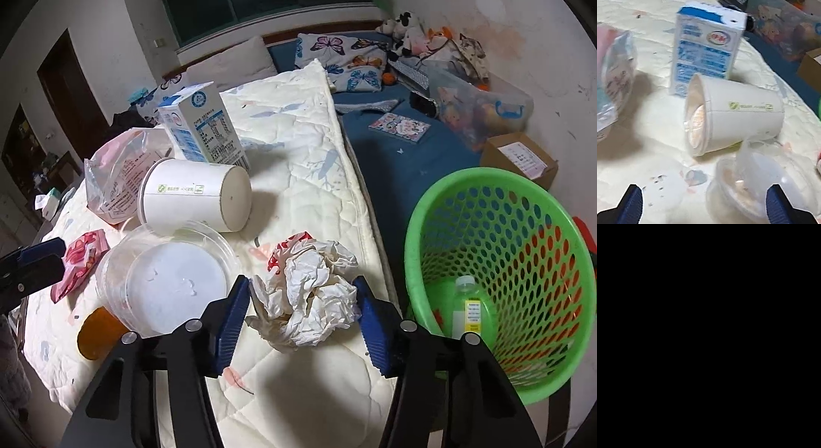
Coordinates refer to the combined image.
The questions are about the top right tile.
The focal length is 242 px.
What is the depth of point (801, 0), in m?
1.032
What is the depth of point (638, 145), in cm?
22.9
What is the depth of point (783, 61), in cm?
95.6
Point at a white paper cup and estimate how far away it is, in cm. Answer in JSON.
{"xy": [735, 116], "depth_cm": 20.4}
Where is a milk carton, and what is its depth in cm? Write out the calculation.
Location: (707, 49)
Opposite edges: (673, 47), (736, 56)
Span in the image = sqrt((736 - 673)**2 + (56 - 47)**2) = 64 px
Physical span ~ 6.3 cm
Distance from the camera = focal length * physical span / span in the image = 242 * 6.3 / 64 = 23.8 cm
